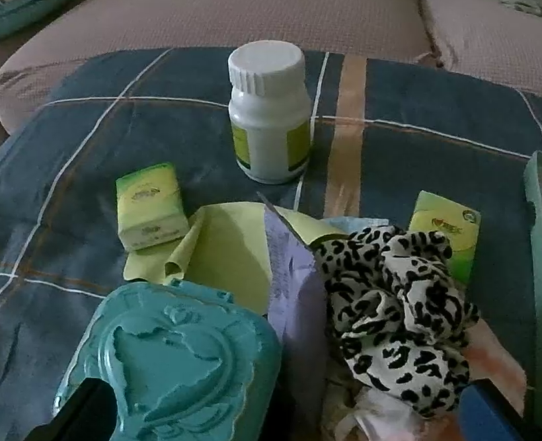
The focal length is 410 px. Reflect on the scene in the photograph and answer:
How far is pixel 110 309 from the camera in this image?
6.01 inches

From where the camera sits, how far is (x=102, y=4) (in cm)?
64.6

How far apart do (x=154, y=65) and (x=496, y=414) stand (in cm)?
46.4

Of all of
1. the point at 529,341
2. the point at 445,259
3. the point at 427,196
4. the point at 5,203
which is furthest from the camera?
the point at 5,203

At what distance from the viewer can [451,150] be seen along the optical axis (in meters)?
0.315

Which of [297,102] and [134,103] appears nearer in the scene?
[297,102]

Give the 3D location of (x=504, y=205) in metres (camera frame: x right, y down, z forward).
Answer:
(0.179, -0.016, 0.276)

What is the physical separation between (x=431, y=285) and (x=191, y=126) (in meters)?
0.272

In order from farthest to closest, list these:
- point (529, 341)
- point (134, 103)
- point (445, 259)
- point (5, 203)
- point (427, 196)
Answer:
point (134, 103) → point (5, 203) → point (427, 196) → point (529, 341) → point (445, 259)

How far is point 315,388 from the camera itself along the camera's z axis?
157 mm

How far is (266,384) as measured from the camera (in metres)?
0.135

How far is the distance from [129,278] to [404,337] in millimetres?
181

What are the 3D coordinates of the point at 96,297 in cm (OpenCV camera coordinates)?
(-11.3, 4.7, 24.1)

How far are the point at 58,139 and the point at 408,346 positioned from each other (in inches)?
13.71

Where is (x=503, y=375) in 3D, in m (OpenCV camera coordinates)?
(0.102, 0.066, 0.147)

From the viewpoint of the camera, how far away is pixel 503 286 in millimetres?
232

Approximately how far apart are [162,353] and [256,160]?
0.181 meters

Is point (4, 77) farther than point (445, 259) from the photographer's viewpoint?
Yes

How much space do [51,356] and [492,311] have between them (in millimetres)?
275

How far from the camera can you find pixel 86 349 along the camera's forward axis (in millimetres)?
141

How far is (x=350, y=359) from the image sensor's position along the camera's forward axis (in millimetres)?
134

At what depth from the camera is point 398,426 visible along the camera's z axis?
0.400ft

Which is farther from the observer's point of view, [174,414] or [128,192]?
[128,192]
